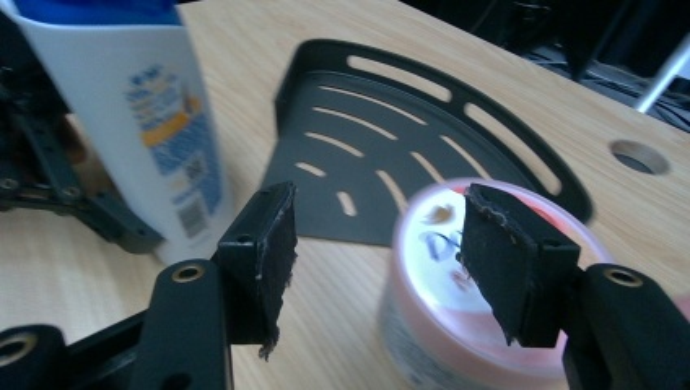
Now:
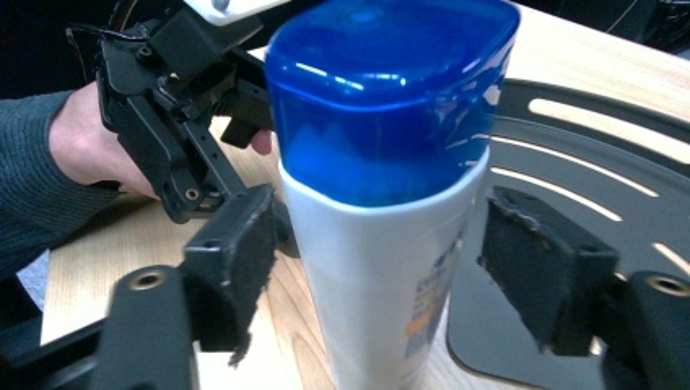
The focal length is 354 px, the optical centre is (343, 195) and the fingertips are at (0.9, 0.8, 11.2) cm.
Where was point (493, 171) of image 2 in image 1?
[316, 109]
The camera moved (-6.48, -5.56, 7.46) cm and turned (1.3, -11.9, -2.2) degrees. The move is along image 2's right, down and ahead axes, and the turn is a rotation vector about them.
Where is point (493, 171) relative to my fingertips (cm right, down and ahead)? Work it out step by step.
Same point in image 1: (316, 109)
Lens distortion: small
With the camera's turn undone = (316, 109) rotated by (-1.3, 11.9, 2.2) degrees = (393, 117)
Disparity in x = 393 - 493 = -100 px
Pixels from centre = 393 - 343 = 50 px
Depth = (focal length * move right - pixels from centre * move ahead) / disparity = (354 * (-6.48) - 50 * 7.46) / (-100) = (-2293.92 - 373) / (-100) = -2666.92 / (-100) = 26.7 cm
Right of the camera = (x - centre x) * depth / focal length = (493 - 343) * 26.7 / 354 = 11.3 cm
Down from the camera = (y - centre y) * depth / focal length = (171 - 195) * 26.7 / 354 = -1.8 cm
From the fingertips = (right, down, depth) - fingertips = (11.3, -1.8, 26.7) - (0.9, 0.8, 11.2) = (10.4, -2.6, 15.5) cm
Would the fingertips close on that exact spot? no
